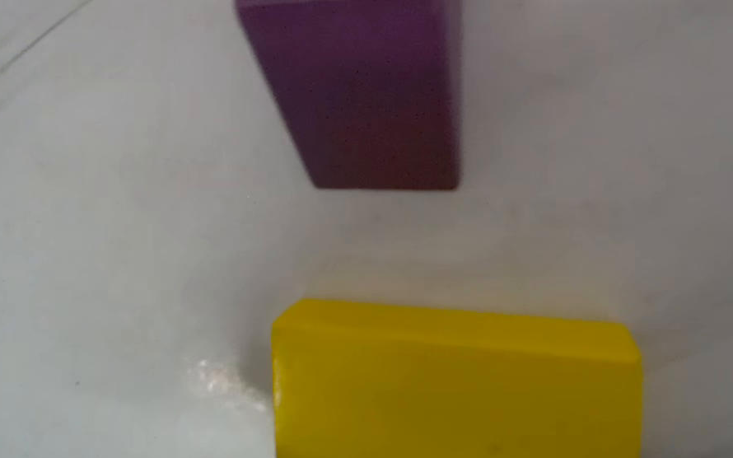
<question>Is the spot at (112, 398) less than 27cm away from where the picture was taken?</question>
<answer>yes</answer>
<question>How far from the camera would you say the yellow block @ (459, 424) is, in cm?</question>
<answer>9.5cm</answer>
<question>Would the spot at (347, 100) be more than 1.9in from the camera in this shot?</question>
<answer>yes</answer>
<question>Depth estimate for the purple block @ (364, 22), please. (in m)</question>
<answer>0.074m</answer>
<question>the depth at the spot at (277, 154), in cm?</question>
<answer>10.9cm</answer>
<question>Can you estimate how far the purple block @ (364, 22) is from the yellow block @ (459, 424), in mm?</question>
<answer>62mm</answer>
